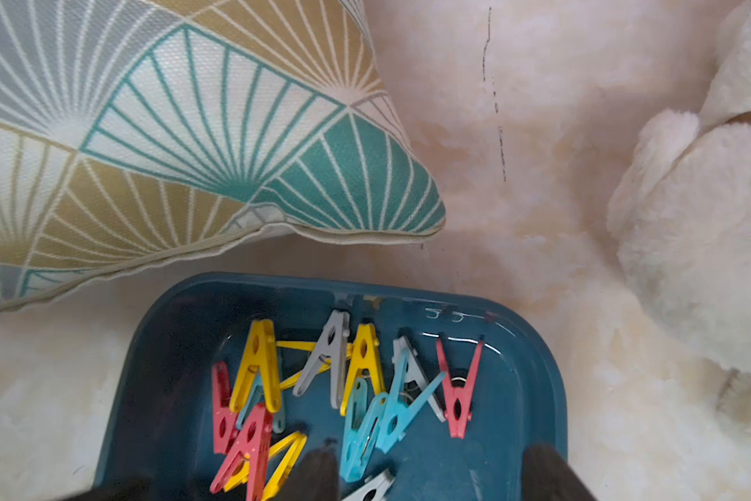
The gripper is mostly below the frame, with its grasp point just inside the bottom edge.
The end effector points straight at the grey clothespin at <365, 499> after shifting 3.8 centimetres to the left and 14.5 centimetres down.
The red clothespin at <457, 396> lies ahead of the gripper tips, along the gripper axis, by 12.0 centimetres.
The Euclidean distance from the gripper fingertips to the teal clothespin at <258, 382> is 20.7 centimetres.
From where the picture was taken, the grey clothespin at <365, 499> is about 24.1 centimetres away.
